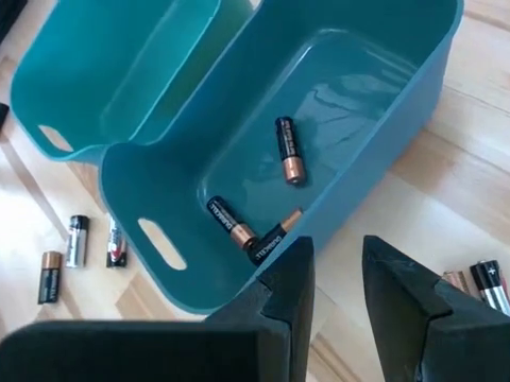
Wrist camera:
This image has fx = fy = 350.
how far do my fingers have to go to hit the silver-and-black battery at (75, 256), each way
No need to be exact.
left 22cm, down 11cm, forward 18cm
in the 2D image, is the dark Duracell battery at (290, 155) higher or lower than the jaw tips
higher
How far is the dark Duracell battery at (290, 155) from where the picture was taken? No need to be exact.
approx. 24cm
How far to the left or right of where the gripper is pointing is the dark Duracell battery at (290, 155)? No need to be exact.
left 2cm
